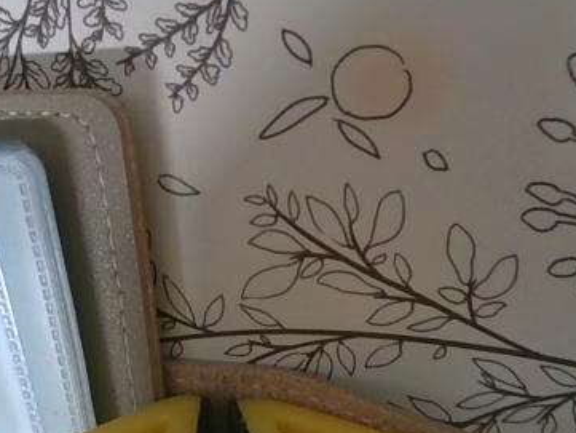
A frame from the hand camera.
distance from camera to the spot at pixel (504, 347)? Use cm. Maybe 8.3 centimetres.
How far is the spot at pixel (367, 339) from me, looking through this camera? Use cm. Approximately 8.6 centimetres.
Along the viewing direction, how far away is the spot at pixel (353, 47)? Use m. I'd estimate 0.071 metres.
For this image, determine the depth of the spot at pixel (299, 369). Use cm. I'd estimate 8.9 centimetres.
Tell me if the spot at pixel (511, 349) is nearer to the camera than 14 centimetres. yes
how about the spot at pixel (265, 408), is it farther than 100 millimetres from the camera no
